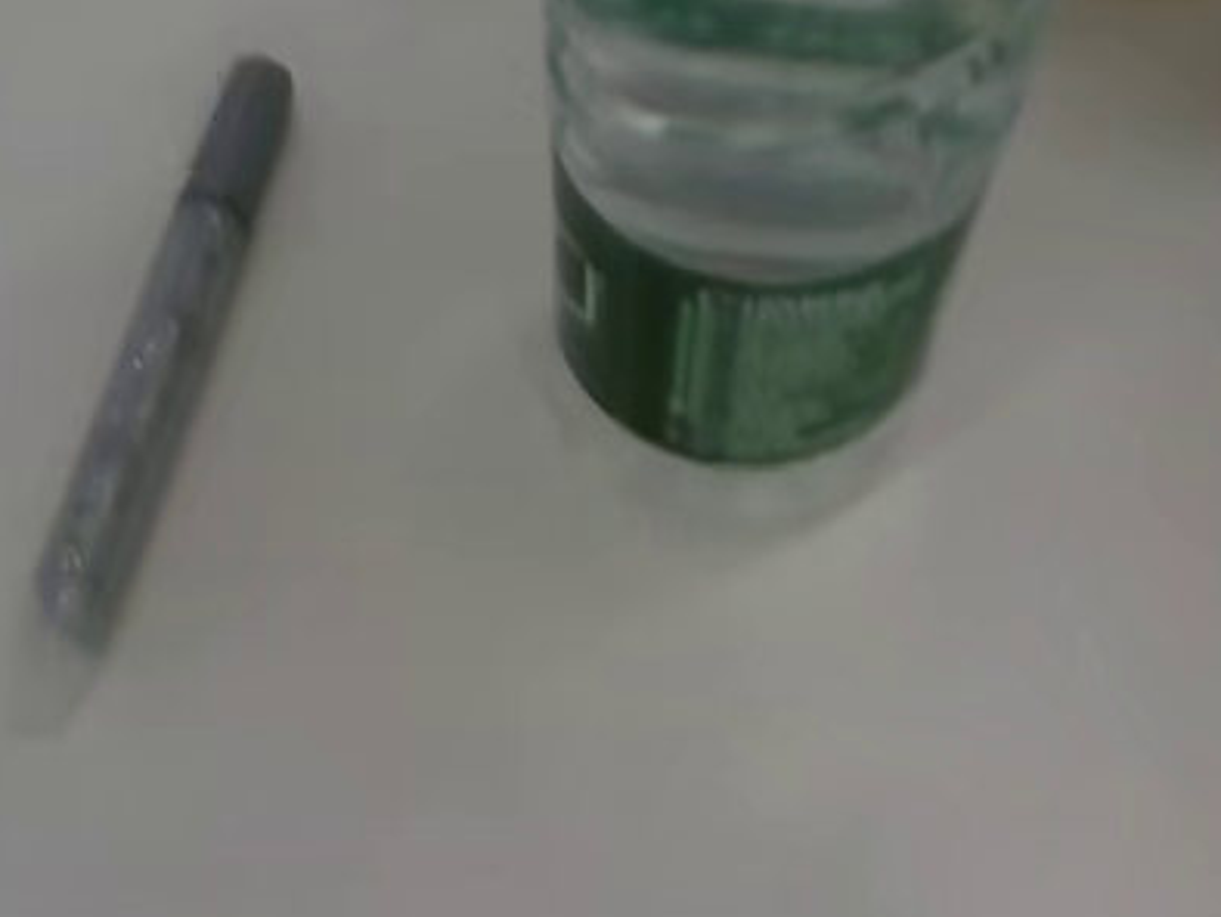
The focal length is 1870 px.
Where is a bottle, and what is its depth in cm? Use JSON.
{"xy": [791, 57], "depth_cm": 21.2}
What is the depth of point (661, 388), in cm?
27.0
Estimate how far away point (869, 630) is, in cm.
30.5
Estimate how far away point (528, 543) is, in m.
0.32
